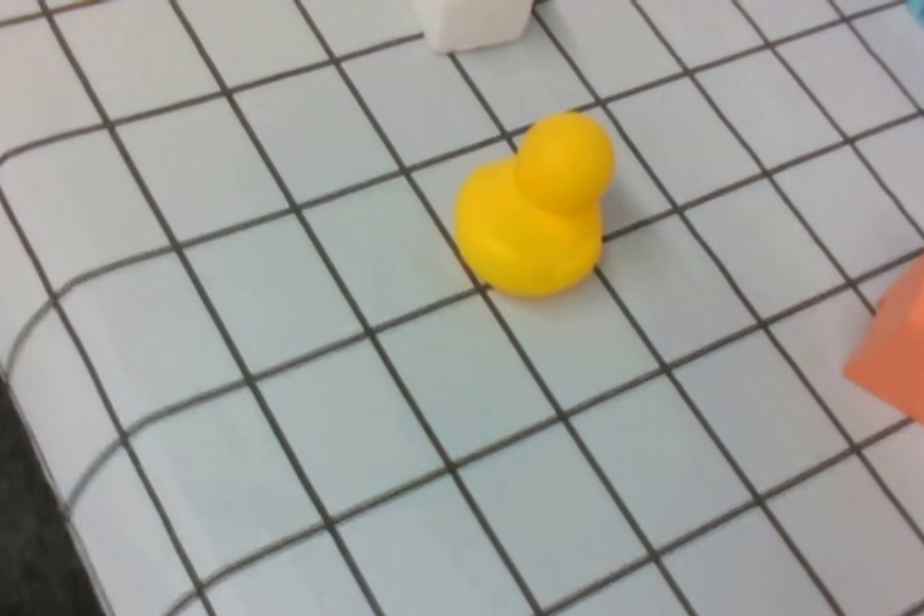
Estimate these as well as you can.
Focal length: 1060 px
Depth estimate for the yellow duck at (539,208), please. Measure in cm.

38.0 cm

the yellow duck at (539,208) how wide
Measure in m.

0.053 m

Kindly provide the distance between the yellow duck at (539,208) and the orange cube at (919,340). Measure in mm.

143 mm

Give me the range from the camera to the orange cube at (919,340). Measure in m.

0.381 m

